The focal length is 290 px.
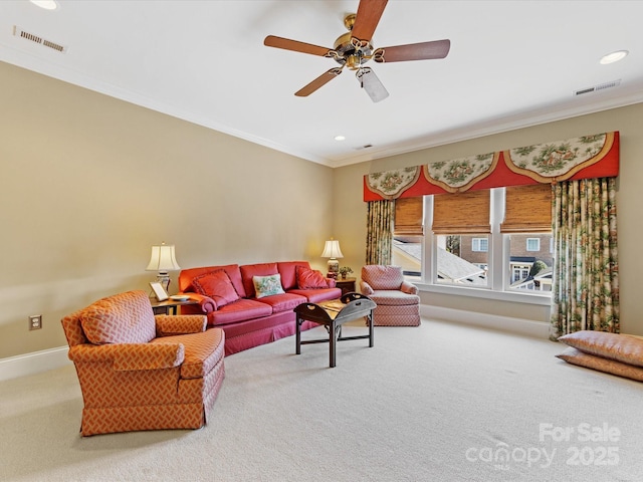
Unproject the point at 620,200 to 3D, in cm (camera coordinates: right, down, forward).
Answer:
(352, -48, 344)

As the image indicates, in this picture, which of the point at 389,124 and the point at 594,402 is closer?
the point at 594,402

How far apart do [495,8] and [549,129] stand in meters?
2.52

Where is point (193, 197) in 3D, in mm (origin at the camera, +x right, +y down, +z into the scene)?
(-1763, -601, 4012)

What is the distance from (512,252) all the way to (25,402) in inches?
222

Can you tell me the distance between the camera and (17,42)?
256 centimetres

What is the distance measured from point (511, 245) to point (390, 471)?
3.82 m

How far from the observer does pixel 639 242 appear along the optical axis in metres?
3.34

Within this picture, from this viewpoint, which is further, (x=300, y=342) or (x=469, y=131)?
(x=469, y=131)

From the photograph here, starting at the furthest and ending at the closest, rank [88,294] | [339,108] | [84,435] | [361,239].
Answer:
[361,239]
[339,108]
[88,294]
[84,435]

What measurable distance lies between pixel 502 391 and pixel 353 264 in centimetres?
368

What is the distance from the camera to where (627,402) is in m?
2.32

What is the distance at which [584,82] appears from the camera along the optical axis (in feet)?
10.3

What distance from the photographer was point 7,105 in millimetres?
2695

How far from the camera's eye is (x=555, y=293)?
3.78 metres

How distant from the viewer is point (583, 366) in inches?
116

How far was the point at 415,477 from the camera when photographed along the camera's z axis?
159 centimetres

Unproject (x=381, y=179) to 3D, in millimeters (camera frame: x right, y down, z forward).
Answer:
(1115, -1153, 5438)

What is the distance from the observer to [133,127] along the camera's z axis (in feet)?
11.3

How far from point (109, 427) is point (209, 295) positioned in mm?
1671

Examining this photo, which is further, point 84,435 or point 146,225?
point 146,225

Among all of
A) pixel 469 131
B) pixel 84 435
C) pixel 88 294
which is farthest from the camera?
pixel 469 131

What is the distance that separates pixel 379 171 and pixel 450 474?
189 inches
